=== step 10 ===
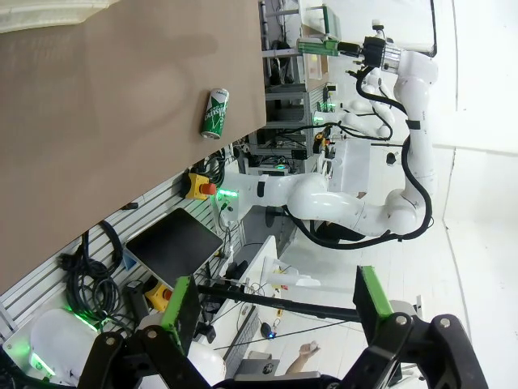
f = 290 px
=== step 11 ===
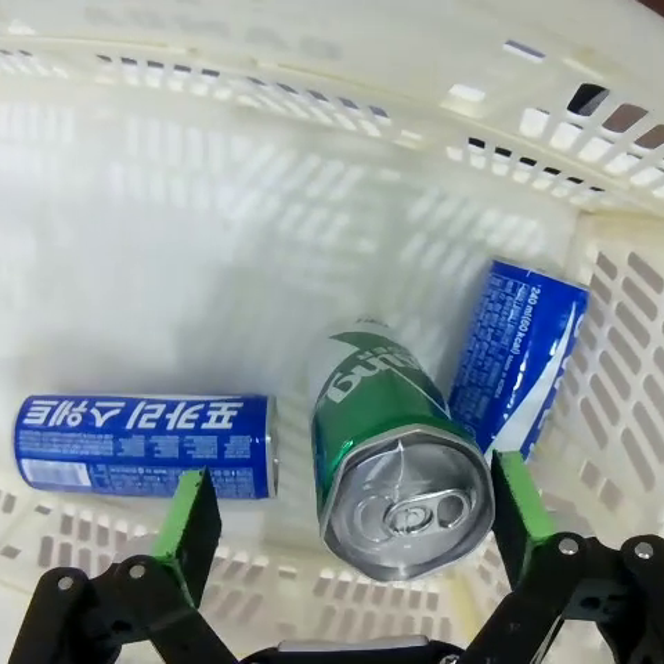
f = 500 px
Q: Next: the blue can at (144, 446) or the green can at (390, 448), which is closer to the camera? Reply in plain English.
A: Comparing the blue can at (144, 446) with the green can at (390, 448), the nearer to the camera is the green can.
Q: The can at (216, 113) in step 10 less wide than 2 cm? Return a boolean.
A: False
